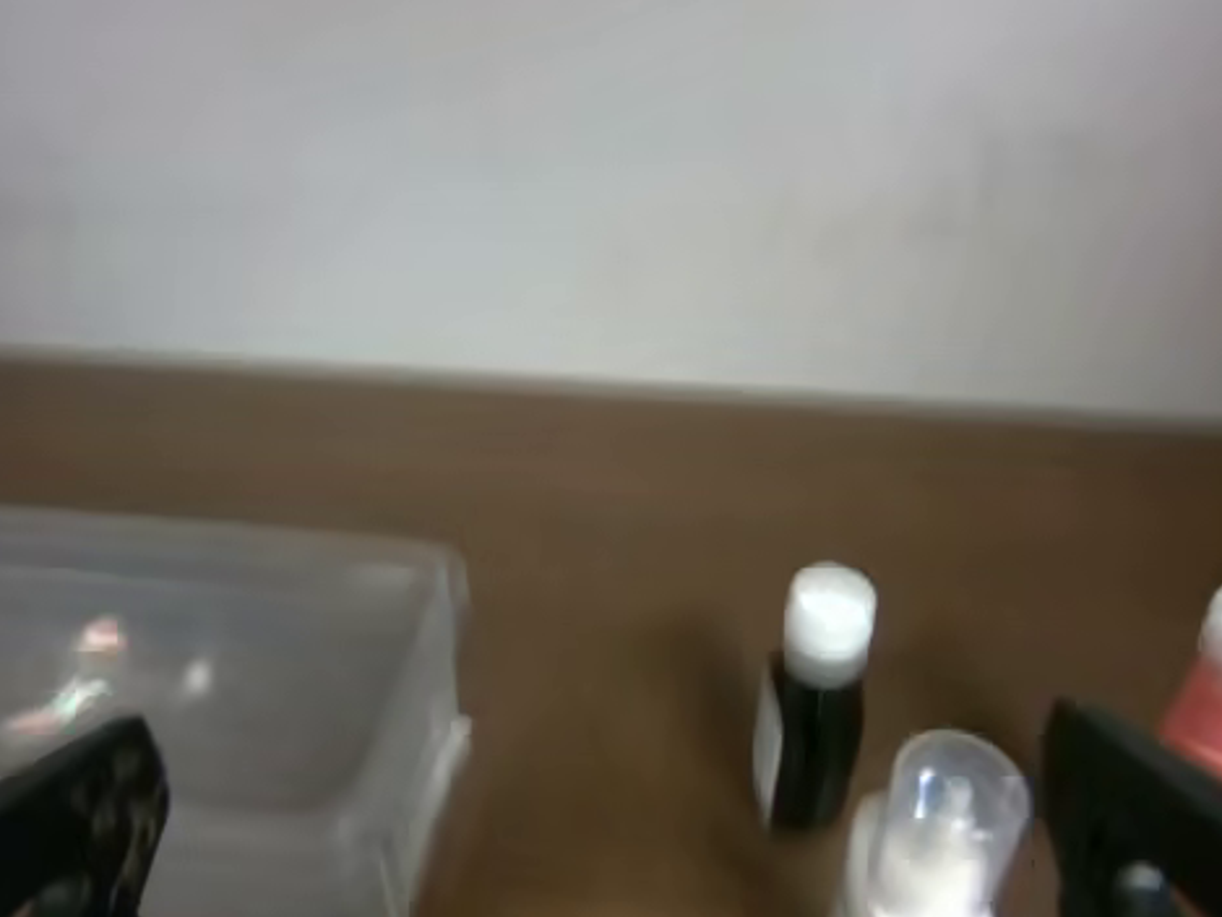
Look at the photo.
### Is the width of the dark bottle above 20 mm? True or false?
True.

